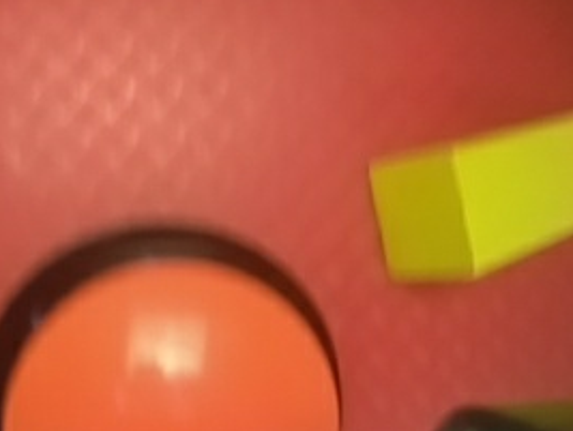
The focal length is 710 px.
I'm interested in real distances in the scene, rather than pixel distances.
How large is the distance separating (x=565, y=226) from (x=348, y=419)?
7.3cm

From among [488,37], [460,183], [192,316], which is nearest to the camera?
[192,316]

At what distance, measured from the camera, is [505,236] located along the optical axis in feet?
0.56

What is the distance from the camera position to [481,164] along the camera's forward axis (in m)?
0.17

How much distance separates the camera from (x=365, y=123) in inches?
7.40

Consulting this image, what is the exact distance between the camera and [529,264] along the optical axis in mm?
199

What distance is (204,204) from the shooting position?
0.578ft

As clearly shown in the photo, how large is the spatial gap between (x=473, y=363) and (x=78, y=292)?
11.0 cm

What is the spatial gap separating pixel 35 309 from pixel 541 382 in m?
0.14

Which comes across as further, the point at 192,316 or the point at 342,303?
the point at 342,303

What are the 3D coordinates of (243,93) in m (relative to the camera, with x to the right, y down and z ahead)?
(-0.010, -0.031, 0.180)

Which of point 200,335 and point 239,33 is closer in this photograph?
point 200,335

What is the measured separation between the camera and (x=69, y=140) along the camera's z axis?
0.17m

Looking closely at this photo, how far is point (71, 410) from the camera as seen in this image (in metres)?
0.13

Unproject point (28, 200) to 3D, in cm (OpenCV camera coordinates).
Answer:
(-6.1, -0.4, 16.4)

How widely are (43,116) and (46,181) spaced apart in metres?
0.02

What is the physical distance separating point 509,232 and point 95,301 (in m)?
0.10

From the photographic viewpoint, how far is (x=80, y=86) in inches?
6.65

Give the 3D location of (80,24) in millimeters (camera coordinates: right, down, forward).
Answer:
(-49, -47, 170)

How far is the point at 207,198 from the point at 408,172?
4.9 cm

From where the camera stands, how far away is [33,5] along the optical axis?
167mm

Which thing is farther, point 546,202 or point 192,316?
point 546,202

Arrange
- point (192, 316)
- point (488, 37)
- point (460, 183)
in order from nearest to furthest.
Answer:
point (192, 316) < point (460, 183) < point (488, 37)
